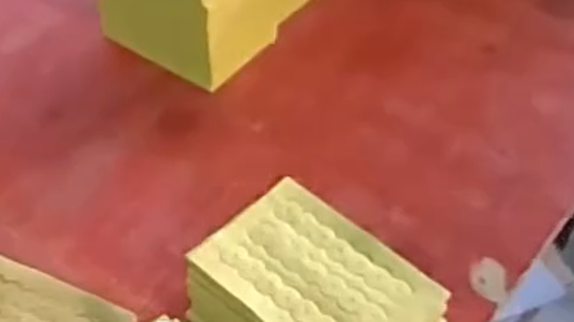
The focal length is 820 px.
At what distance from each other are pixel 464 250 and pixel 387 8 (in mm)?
341

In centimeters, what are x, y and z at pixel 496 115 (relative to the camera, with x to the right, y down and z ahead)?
(20.4, -4.3, 85.6)

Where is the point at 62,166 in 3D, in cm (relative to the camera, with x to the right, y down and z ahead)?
(-21.7, 0.5, 77.6)

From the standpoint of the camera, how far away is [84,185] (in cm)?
76.3

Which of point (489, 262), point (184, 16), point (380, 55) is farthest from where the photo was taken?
point (380, 55)

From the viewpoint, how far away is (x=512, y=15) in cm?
97.0

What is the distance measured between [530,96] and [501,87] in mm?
30

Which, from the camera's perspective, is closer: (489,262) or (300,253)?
(300,253)

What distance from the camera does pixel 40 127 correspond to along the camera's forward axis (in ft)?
2.648

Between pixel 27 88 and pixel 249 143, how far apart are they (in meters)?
0.243

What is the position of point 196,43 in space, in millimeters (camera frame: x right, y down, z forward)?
(-90, -116, 818)

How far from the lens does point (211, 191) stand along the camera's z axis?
30.17 inches

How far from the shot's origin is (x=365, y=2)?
0.971m

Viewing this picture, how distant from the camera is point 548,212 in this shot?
29.98 inches

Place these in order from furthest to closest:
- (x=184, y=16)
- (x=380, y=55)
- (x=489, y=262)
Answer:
1. (x=380, y=55)
2. (x=184, y=16)
3. (x=489, y=262)

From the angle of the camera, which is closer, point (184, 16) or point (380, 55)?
point (184, 16)

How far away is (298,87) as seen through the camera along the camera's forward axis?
2.861 feet

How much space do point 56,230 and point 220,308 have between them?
0.202 m

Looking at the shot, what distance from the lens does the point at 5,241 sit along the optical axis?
0.712 m

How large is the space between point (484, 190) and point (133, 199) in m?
0.324

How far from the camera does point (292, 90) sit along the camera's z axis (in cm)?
86.8

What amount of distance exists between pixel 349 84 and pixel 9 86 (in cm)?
35.6

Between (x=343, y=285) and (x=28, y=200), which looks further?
(x=28, y=200)
